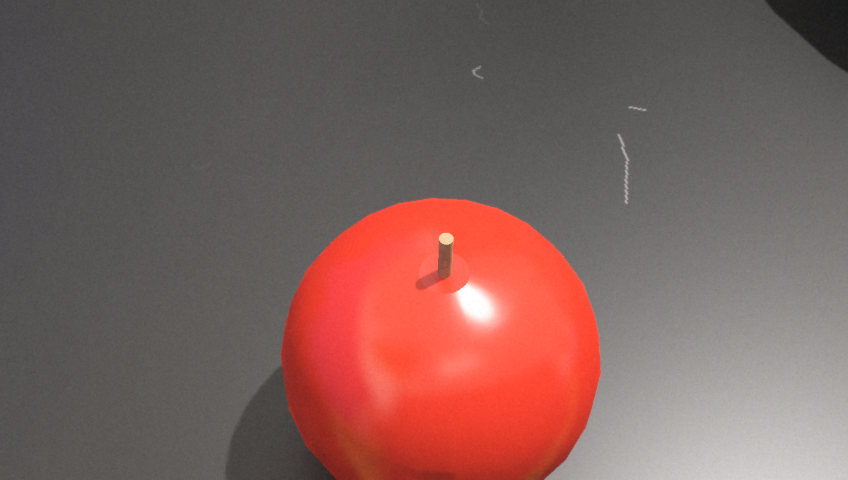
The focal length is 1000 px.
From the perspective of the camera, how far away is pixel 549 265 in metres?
0.19

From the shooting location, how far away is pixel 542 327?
0.18 metres

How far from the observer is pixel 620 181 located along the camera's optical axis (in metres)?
0.27

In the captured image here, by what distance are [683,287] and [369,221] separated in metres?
0.09

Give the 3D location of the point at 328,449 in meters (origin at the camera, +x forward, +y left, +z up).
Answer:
(0.185, 0.018, -0.039)

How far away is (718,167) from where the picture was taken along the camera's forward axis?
27.4 centimetres

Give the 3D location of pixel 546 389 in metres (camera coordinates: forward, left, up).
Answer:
(0.178, -0.022, -0.027)

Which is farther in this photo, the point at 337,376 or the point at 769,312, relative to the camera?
the point at 769,312

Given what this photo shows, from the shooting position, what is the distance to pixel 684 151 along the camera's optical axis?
10.91 inches

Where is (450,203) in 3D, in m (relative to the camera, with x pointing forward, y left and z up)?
(0.197, -0.005, 0.007)

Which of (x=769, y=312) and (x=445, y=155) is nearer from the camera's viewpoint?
(x=769, y=312)

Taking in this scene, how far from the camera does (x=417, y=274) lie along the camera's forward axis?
17.9 cm

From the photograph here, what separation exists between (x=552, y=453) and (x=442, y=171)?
0.11 metres

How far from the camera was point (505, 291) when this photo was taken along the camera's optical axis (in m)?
0.18

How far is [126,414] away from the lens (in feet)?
0.74

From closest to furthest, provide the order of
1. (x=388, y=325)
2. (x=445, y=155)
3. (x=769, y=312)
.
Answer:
(x=388, y=325) → (x=769, y=312) → (x=445, y=155)

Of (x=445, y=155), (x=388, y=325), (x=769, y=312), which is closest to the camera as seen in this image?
(x=388, y=325)

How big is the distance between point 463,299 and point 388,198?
93 millimetres

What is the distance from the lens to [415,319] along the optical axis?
17.5cm

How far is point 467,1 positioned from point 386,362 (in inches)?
6.72

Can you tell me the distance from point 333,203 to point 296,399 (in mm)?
85

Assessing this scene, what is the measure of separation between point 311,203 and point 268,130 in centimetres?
2.9
